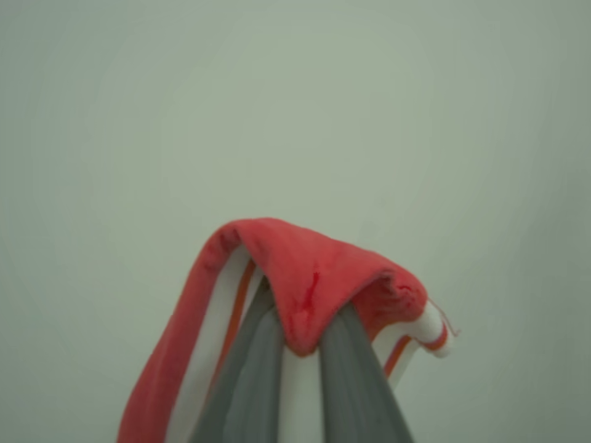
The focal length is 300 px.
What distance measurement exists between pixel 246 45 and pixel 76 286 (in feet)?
1.273

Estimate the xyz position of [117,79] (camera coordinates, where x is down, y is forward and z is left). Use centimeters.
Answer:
(-19.8, 41.2, 24.6)

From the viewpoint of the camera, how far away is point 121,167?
40.6cm

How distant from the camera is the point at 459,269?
51.7 centimetres

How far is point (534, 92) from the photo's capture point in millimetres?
535

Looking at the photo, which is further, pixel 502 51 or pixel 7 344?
pixel 502 51

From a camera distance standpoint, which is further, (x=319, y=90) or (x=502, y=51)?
(x=502, y=51)

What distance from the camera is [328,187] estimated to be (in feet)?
1.473

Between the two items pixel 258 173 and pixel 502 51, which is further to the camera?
pixel 502 51

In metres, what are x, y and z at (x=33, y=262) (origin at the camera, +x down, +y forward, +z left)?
(0.055, 0.393, 0.350)

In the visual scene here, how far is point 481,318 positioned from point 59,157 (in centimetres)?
71.7

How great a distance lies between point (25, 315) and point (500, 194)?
0.731 metres

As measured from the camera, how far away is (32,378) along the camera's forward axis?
0.356m

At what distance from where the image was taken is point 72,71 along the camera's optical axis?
0.399 m

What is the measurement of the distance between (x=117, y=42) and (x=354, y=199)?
1.321 feet

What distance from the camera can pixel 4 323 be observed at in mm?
360

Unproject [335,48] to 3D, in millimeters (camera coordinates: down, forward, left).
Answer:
(-255, 446, -59)

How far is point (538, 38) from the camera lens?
53.0cm

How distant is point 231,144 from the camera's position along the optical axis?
1.361 feet

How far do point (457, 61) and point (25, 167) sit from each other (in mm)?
670

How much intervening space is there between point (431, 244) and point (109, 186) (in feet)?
1.612
